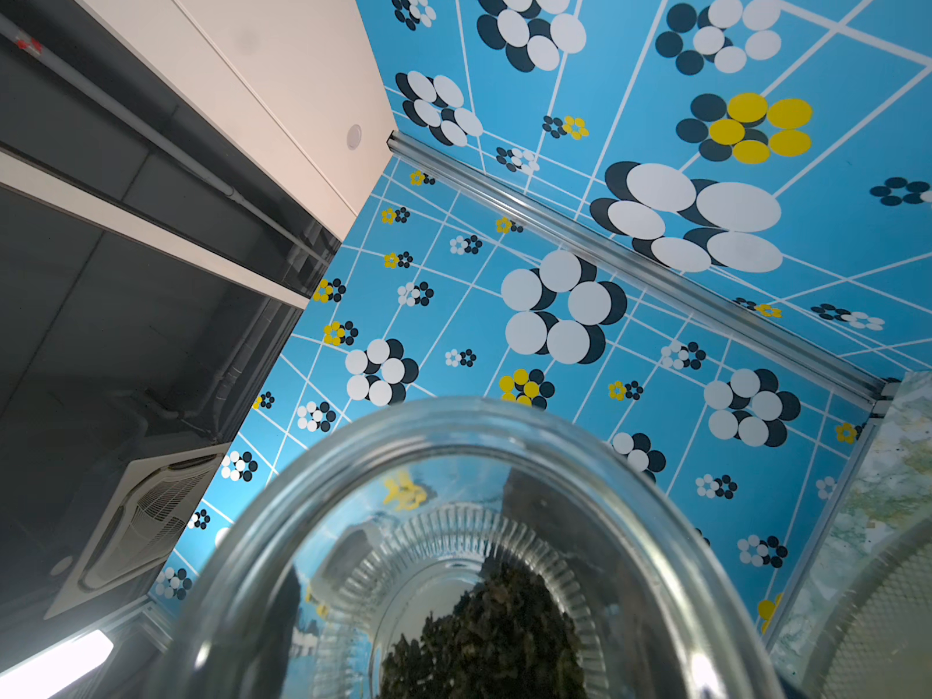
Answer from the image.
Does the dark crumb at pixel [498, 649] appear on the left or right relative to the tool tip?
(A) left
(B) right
B
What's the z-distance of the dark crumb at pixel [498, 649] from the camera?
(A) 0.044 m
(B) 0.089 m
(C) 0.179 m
B
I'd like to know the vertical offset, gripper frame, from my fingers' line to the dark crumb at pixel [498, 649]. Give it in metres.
down: 0.010 m
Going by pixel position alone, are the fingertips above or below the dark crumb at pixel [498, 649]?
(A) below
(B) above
B
